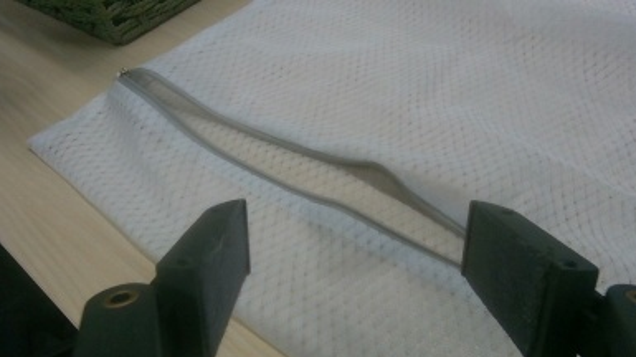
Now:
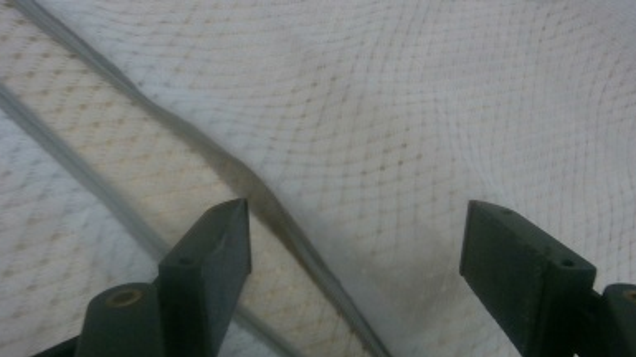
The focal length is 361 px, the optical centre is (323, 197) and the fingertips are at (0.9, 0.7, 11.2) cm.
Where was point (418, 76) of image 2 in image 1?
[449, 103]
